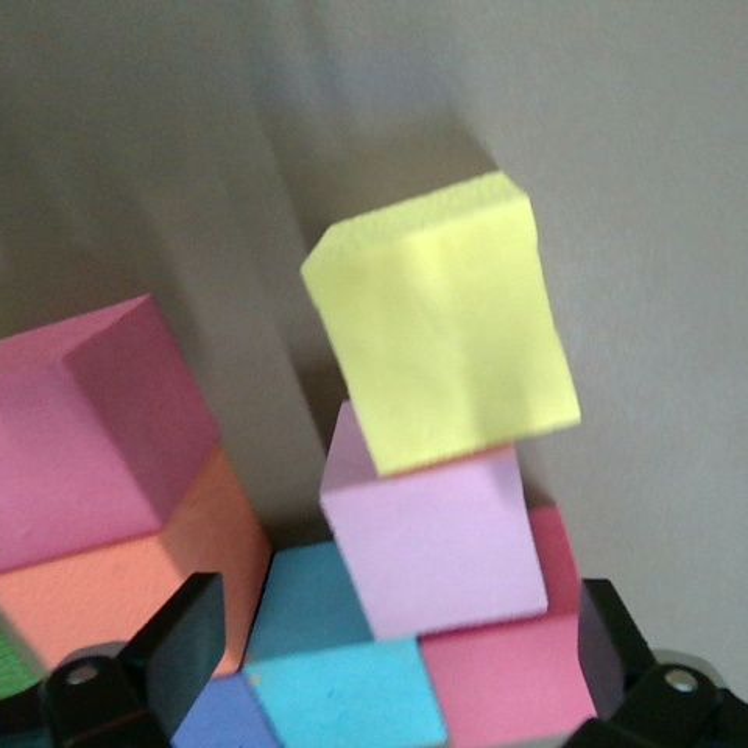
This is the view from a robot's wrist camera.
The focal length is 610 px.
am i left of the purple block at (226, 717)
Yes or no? no
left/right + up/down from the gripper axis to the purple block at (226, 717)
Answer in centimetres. left by 6.7 centimetres / down by 6.4 centimetres
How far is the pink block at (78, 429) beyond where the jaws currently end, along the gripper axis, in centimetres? 0.6 centimetres
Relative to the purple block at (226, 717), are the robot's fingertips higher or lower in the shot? higher
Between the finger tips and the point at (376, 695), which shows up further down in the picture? the point at (376, 695)
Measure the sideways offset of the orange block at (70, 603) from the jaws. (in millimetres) left by 106 millimetres
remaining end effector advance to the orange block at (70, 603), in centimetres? 2.3 centimetres
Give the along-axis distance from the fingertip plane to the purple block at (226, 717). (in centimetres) 4.7 centimetres
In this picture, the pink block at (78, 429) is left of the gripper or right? left
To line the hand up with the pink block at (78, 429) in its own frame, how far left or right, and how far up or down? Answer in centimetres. left by 9.0 centimetres / up by 4.8 centimetres
